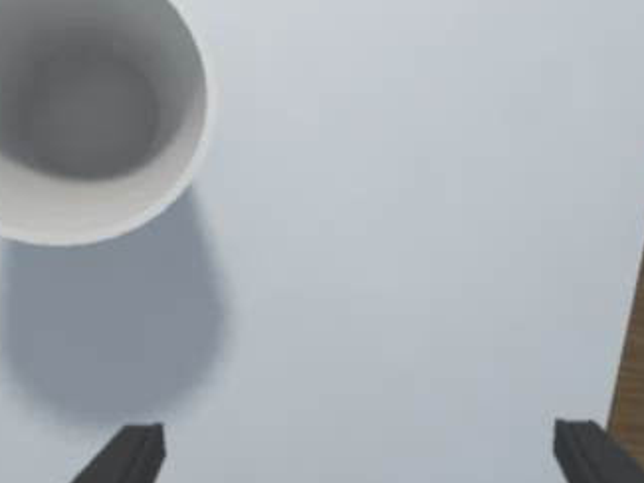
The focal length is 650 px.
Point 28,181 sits 23.4 cm from the camera.
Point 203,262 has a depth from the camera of 30.8 cm.
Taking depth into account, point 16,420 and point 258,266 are 12.6 cm apart.
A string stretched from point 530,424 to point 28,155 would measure 28.9 cm.
